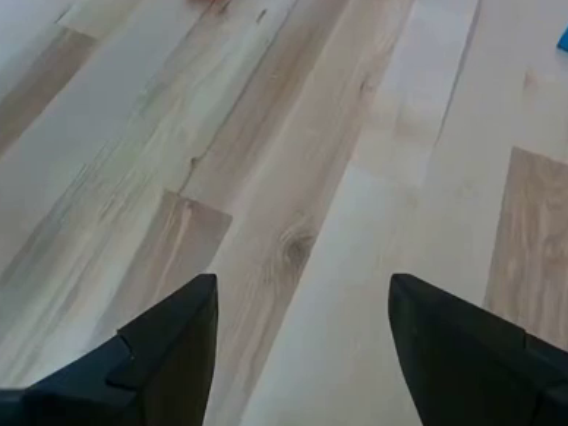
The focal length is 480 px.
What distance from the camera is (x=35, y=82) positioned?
0.916ft

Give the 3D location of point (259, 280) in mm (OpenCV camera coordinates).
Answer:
(-12, 33, 230)

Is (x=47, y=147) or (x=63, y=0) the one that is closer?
(x=47, y=147)

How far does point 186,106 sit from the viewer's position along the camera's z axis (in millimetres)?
281

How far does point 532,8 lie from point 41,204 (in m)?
0.366

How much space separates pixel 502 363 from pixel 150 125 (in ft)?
0.793

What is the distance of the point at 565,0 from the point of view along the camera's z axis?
0.373 meters

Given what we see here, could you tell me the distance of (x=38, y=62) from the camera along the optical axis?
0.944 ft

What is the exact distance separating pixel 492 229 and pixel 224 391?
16.4 cm

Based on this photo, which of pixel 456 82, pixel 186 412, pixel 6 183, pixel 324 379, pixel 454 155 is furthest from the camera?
pixel 456 82

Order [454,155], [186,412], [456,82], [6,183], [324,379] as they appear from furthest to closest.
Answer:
[456,82], [454,155], [6,183], [324,379], [186,412]

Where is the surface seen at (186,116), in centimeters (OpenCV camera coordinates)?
(-5.8, -5.7, 27.7)

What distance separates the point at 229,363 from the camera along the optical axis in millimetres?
208

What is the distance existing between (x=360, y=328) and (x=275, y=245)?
0.058 metres

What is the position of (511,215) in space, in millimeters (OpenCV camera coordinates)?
(124, 2, 265)

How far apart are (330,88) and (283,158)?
64mm

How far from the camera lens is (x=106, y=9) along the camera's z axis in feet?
1.043

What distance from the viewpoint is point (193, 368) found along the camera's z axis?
0.264ft

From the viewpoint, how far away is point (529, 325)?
0.766 ft

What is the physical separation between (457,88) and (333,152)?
102 mm

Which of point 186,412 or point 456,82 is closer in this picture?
point 186,412

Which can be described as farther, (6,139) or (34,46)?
(34,46)

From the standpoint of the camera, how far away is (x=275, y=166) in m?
0.266
